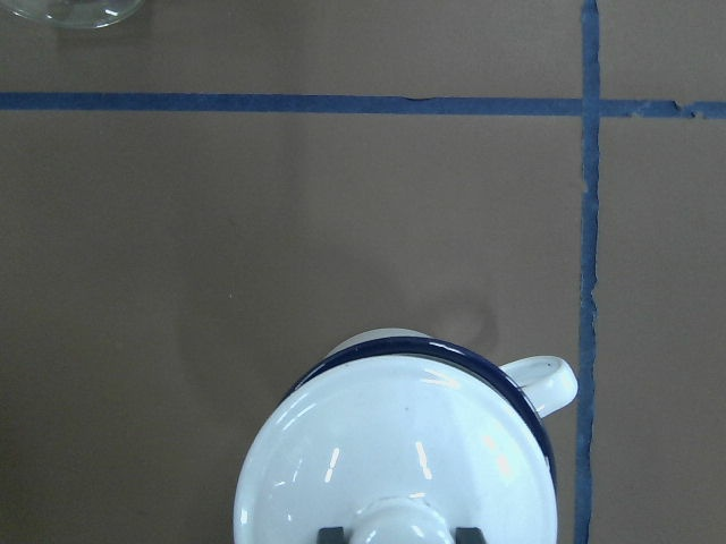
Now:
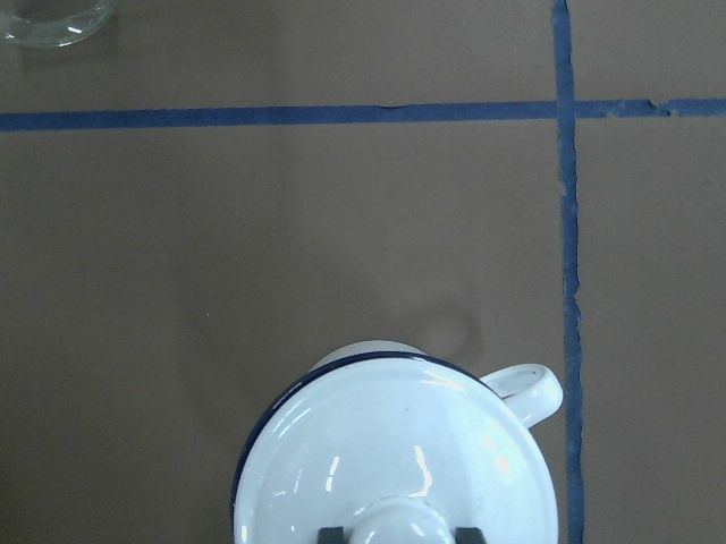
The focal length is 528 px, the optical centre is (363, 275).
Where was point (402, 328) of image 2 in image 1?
[419, 317]
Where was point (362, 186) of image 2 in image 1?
[386, 176]
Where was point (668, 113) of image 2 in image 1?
[693, 115]
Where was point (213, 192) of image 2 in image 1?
[240, 176]
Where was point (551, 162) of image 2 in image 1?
[574, 159]
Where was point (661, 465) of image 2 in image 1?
[670, 462]
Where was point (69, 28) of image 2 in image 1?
[106, 11]
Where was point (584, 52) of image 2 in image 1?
[612, 51]
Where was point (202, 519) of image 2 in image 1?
[218, 495]
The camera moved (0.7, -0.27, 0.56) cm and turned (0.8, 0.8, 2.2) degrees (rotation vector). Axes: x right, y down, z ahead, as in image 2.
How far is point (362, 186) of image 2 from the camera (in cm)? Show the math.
Match in image 1: (386, 176)
Lens distortion: small
Without the rotation = (386, 176) rotated by (-0.8, -0.8, -2.2) degrees = (375, 183)
Disparity in x = 375 - 362 = 13 px
Pixels from centre = 375 - 363 = 12 px
Depth = (focal length · move right - pixels from centre · move ahead) / disparity = (528 · 0.7 - 12 · 0.56) / 13 = (369.6 - 6.72) / 13 = 362.88 / 13 = 27.9 cm
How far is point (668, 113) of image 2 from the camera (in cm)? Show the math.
Match in image 1: (693, 115)
Lens distortion: small
Without the rotation = (693, 115) rotated by (-0.8, -0.8, -2.2) degrees = (675, 112)
Disparity in x = 675 - 668 = 7 px, too small to triangulate
Depth by eye ≈ 29.0 cm
